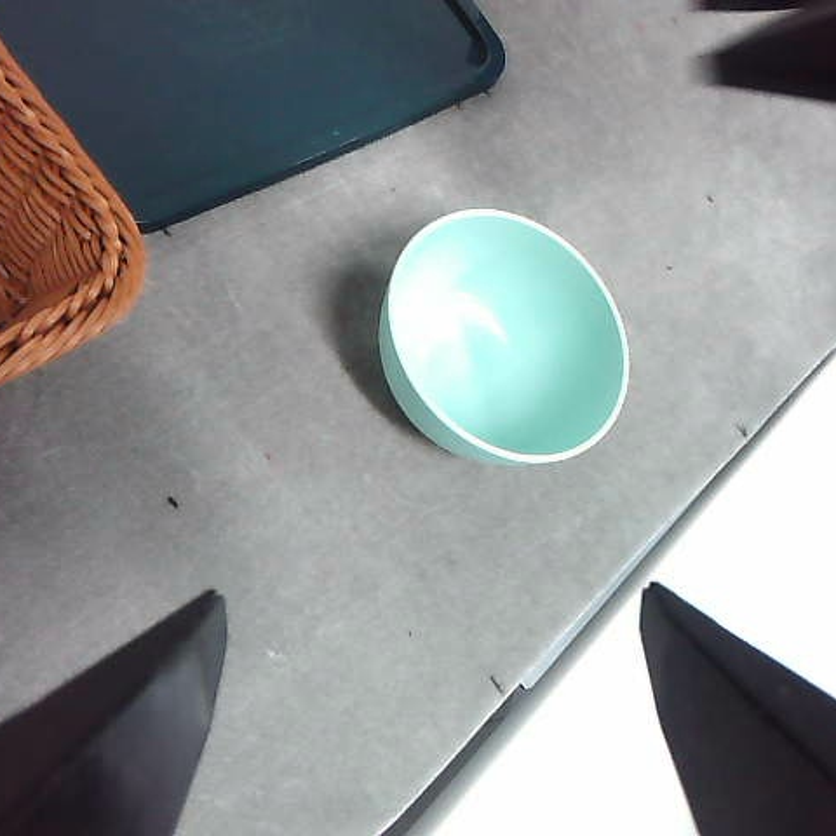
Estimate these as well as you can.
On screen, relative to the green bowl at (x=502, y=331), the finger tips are lower.
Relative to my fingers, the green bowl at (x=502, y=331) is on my right.
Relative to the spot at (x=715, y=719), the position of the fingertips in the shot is higher.
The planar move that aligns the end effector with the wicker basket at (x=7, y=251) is 6.5 inches to the left and 1.0 inches up.
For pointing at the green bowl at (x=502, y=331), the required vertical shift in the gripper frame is down.
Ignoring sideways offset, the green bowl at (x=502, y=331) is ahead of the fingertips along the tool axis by 11.7 inches.
